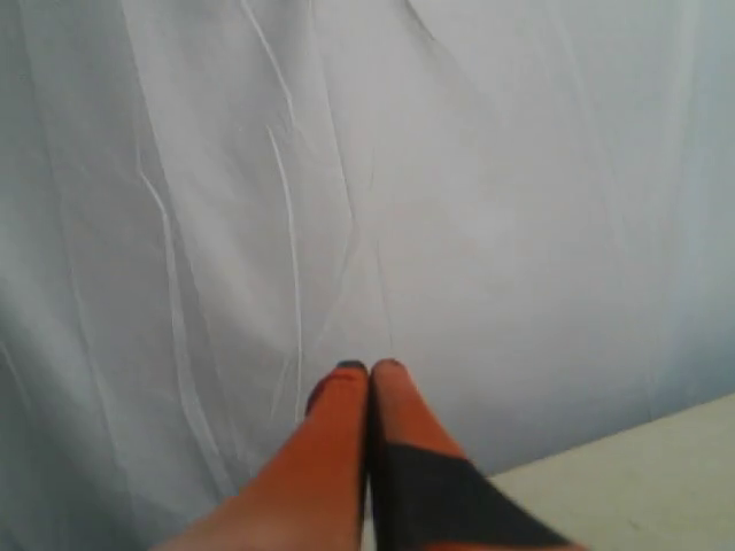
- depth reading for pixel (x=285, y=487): 7.1 centimeters
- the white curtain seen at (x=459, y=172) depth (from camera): 81.0 centimeters
